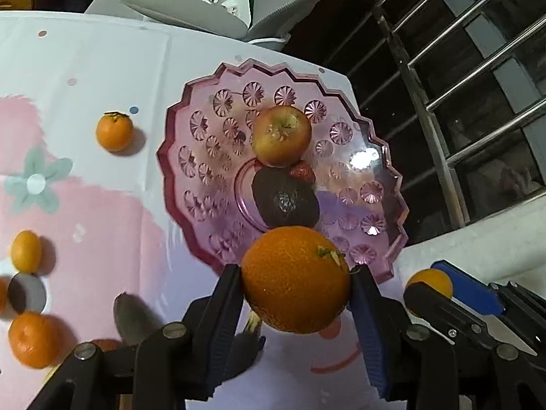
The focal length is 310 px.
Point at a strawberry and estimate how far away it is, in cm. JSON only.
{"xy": [302, 172], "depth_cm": 34.4}
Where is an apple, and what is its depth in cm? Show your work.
Position in the image: (281, 136)
Edges: (281, 105), (281, 167)
Size in pixels = 167 - 105 = 62 px
Actual size ≈ 6.7 cm
Depth = focal length × actual size / size in pixels = 310 × 6.7 / 62 = 33.5 cm
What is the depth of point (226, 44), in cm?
41.5
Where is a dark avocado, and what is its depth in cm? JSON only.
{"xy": [286, 202], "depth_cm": 29.9}
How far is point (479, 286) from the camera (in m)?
0.170
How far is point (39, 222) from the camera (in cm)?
21.2
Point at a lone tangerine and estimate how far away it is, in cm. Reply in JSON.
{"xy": [114, 131], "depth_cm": 25.6}
